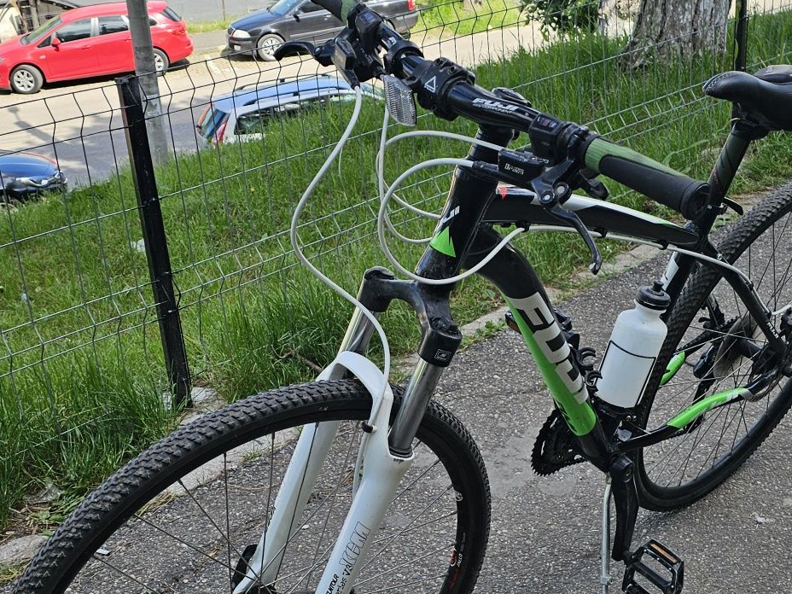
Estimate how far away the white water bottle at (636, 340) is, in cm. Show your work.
Endpoints: (659, 285), (608, 405)
Real size ≈ 31.0 cm
Apparent size = √((659 − 608)² + (405 − 285)²) = 130 px
Focal length ≈ 1140 px
Depth = focal length × real size / apparent size = 1140 × 31.0 / 130 = 271.8 cm
